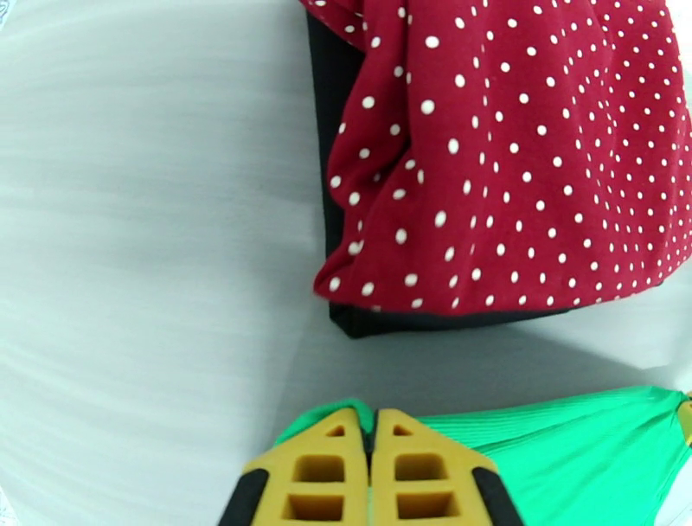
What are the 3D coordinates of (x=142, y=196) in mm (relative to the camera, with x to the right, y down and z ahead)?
(-92, -25, 131)

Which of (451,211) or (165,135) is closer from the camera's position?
(451,211)

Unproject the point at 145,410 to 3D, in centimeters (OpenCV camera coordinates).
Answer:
(-9.7, 7.1, 13.2)

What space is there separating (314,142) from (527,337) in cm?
14.2

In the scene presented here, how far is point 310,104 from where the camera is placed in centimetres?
14.6

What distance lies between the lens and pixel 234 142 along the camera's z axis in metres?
0.140

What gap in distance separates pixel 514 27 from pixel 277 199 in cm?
11.3

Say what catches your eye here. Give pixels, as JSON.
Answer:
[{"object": "black garment", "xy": [432, 318]}]

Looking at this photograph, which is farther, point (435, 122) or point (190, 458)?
point (190, 458)

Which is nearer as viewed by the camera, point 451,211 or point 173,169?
point 451,211

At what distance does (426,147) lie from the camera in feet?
0.303

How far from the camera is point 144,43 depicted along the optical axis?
0.127 m

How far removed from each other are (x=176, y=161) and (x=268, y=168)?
4.1 cm

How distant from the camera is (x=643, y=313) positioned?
0.656ft

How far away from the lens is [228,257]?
0.140m

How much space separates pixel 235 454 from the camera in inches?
5.55

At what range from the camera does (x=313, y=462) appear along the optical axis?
0.229 feet

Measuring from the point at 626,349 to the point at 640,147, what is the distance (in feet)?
0.471
